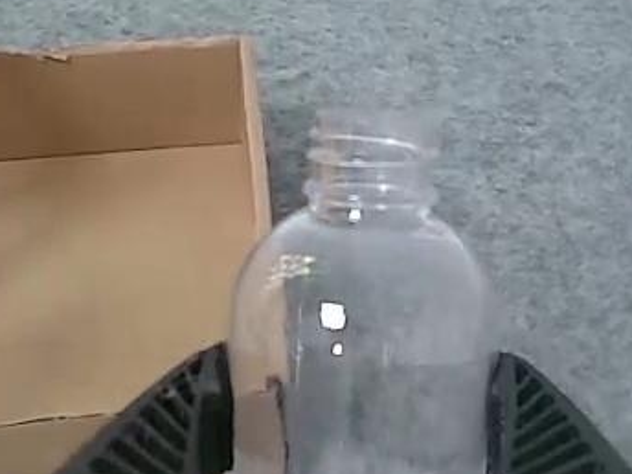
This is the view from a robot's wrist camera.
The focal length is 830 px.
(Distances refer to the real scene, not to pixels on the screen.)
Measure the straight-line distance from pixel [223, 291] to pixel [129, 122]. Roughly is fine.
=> About 67 millimetres
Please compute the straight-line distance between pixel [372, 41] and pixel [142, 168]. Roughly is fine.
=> About 100 millimetres
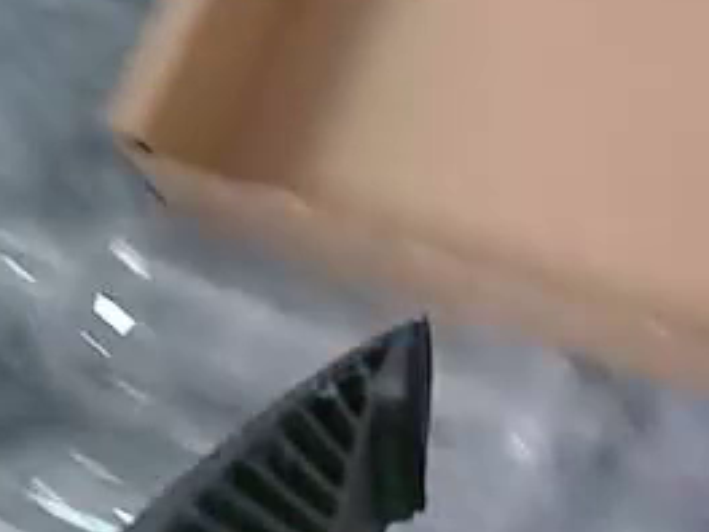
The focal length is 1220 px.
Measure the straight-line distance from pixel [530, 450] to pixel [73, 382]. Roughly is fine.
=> About 96 millimetres
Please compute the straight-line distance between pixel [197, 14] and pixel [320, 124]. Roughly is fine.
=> About 51 millimetres
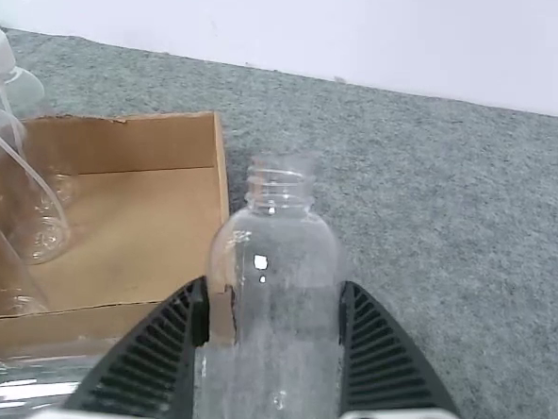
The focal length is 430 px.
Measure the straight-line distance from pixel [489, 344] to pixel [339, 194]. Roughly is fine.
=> About 112 millimetres
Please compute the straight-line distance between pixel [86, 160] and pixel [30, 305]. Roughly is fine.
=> About 90 millimetres
